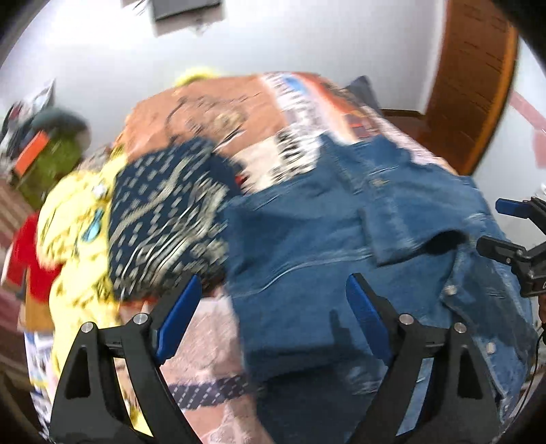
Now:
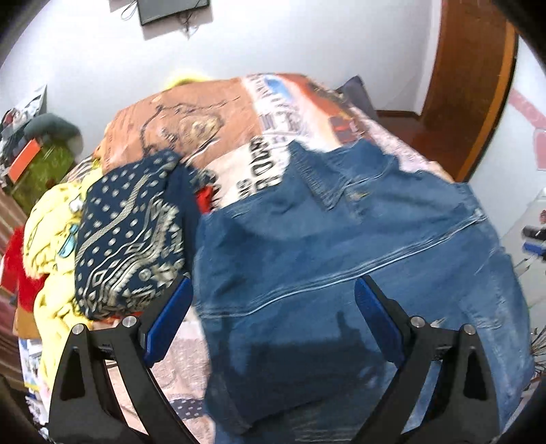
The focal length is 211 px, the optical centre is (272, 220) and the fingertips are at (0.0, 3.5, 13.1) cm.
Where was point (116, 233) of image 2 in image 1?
[157, 212]
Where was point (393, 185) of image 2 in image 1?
[408, 175]
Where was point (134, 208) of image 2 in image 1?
[176, 189]
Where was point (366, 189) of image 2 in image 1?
[386, 178]
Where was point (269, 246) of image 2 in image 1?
[303, 224]
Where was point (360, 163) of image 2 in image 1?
[379, 155]
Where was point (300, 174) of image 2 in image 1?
[330, 163]
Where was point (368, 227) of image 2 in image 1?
[389, 210]
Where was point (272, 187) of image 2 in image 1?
[306, 173]
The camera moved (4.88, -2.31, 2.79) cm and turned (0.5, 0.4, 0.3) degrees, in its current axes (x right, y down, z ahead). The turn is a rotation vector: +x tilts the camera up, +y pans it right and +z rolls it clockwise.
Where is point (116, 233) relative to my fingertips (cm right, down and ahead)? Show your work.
Match in image 1: (157, 212)
Lens distortion: too large to triangulate
Estimated depth ≈ 20.8 cm
Right of the camera ≈ -19.5 cm
Down from the camera ≈ 1.5 cm
Offset = (right, down, depth) − fingertips = (-19.5, 1.5, 20.8) − (0.0, 3.5, 13.1) = (-19.5, -2.0, 7.7) cm
Between the fingers? no
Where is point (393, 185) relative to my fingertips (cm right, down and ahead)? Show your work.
Match in image 1: (408, 175)
Lens distortion: too large to triangulate
Estimated depth ≈ 28.3 cm
Right of the camera ≈ 18.7 cm
Down from the camera ≈ -5.5 cm
Offset = (right, down, depth) − fingertips = (18.7, -5.5, 28.3) − (0.0, 3.5, 13.1) = (18.7, -9.0, 15.2) cm
Between the fingers? no
